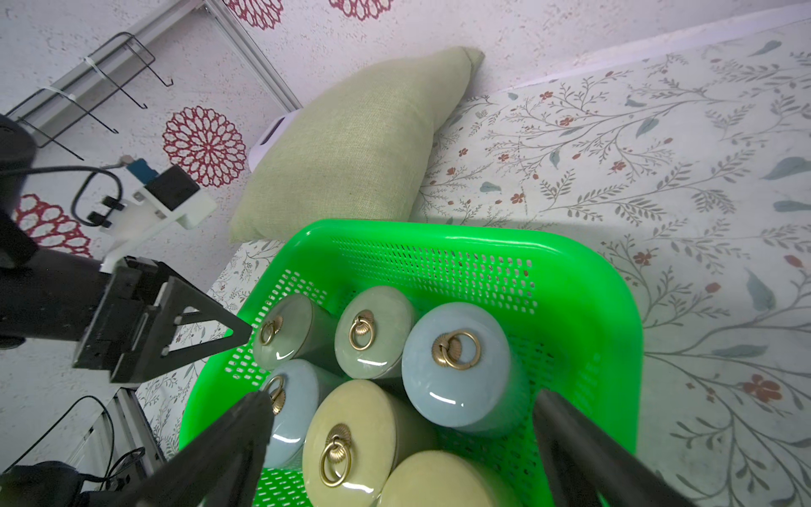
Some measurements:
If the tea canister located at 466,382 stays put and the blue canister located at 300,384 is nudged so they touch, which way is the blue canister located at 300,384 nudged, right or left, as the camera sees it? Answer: right
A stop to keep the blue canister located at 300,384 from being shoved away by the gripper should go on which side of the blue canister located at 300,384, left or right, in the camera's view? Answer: left
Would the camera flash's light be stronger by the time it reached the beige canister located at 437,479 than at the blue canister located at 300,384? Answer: yes
